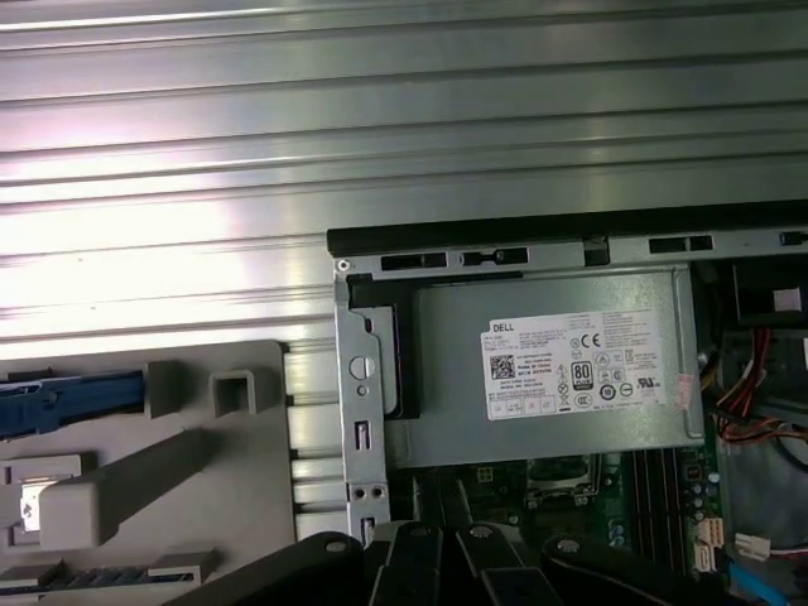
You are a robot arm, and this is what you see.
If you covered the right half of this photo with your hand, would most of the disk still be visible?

yes

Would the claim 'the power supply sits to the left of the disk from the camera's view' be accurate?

no

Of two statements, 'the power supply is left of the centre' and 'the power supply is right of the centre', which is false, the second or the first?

the first

